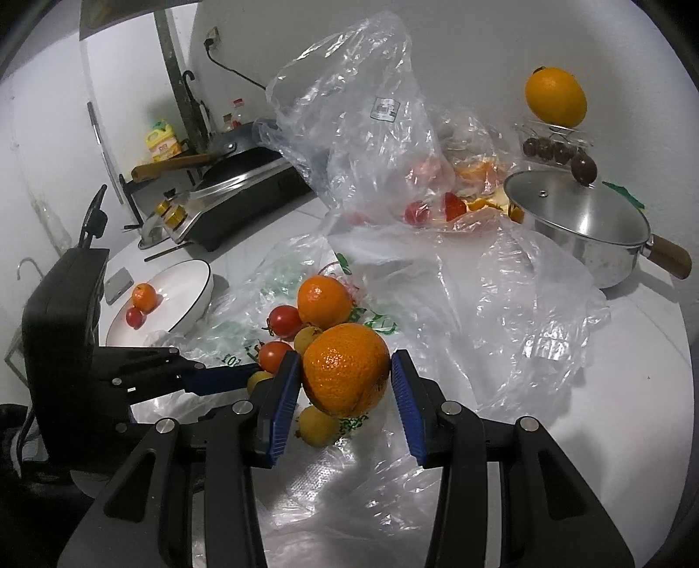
The point at 158,289 and the point at 412,406 differ in depth, and the closer of them is the point at 412,406.
The estimated distance from the point at 145,269 to the point at 158,289 is 21 cm.
The range from the camera to the point at 164,119 is 88 cm.
The depth of the point at 145,269 is 46 cm.
The distance from the camera to the point at 198,215 comes out to 34 cm.
